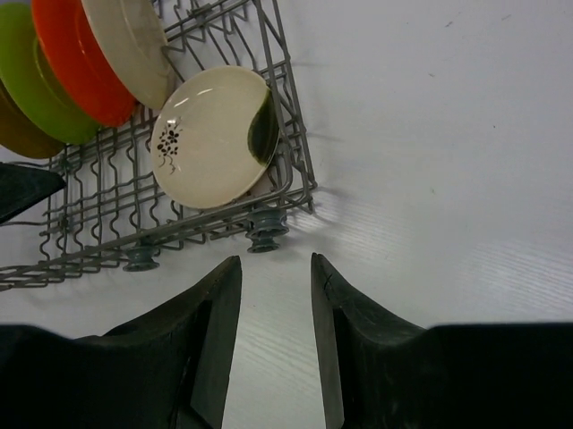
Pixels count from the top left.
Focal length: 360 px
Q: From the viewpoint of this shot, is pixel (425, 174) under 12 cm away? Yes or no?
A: No.
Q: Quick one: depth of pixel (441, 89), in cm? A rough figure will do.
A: 30 cm.
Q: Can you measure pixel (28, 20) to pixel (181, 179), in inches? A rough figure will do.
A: 9 in.
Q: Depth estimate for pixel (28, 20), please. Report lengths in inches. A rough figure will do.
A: 14 in.
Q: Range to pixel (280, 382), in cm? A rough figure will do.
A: 31 cm.
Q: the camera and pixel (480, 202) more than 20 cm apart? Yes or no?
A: Yes.
